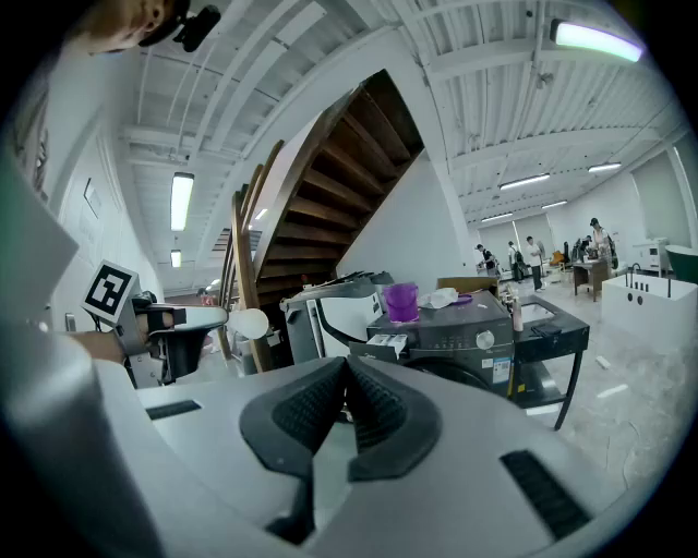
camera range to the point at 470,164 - 1.885 metres
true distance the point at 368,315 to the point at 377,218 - 1.519 metres
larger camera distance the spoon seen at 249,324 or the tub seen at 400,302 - the tub
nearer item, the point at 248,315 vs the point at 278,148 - the point at 248,315
